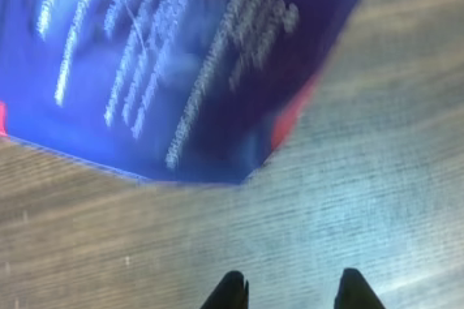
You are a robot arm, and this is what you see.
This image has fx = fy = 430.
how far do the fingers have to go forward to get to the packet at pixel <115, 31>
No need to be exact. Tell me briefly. The axial distance from the jaws to the packet at pixel <115, 31> is 0.02 metres.
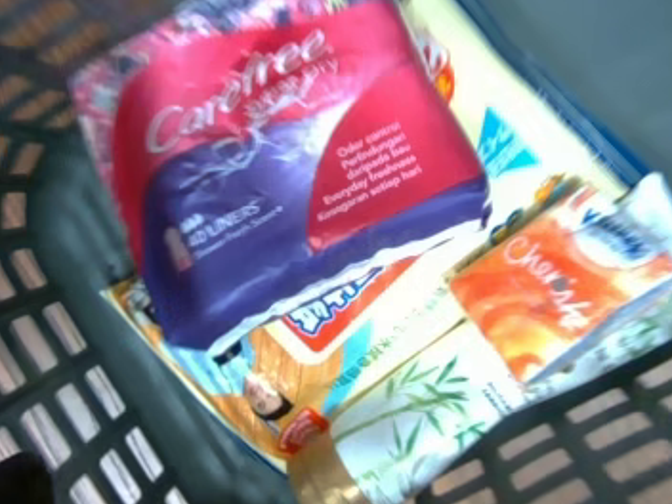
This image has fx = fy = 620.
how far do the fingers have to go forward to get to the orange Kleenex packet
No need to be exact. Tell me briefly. The axial distance from the jaws to the orange Kleenex packet is 0.15 metres.
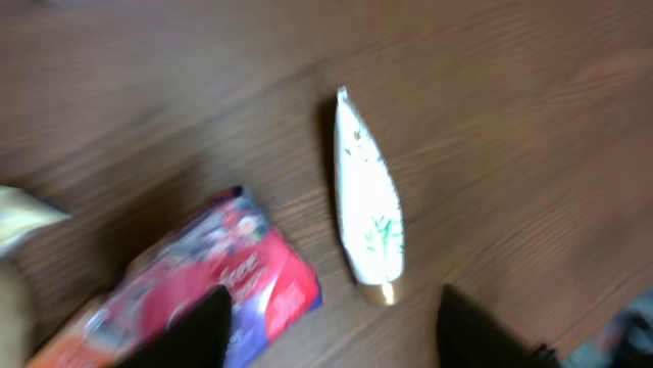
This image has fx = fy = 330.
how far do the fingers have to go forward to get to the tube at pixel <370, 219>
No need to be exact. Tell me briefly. The axial distance from the jaws to the tube at pixel <370, 219> is 0.20 metres.
